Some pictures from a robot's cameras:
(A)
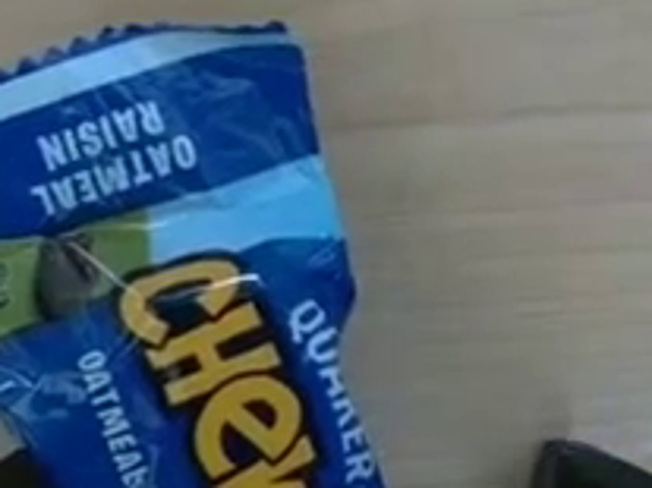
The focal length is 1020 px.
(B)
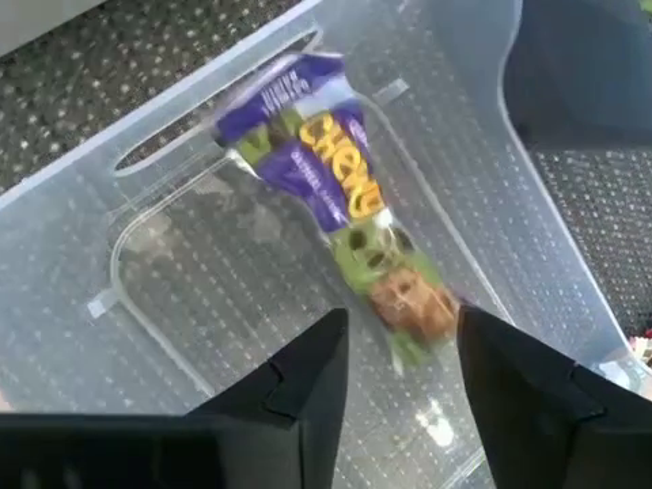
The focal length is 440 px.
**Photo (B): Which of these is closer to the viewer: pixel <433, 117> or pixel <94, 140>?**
Pixel <94, 140>.

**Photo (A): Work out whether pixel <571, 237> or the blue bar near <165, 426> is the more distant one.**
Pixel <571, 237>.

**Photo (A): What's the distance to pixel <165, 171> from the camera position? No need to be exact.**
8 cm.

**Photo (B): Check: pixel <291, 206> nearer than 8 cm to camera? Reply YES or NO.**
NO.

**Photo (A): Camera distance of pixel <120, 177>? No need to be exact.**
8 cm.

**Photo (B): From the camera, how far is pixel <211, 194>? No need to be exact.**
16 cm.

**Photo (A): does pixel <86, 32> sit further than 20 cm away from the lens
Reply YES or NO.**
NO.

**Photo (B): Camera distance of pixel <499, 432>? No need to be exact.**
8 cm.

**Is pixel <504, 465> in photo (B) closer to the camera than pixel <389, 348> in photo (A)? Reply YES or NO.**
YES.

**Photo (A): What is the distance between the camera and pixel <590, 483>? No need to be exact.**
9 cm.

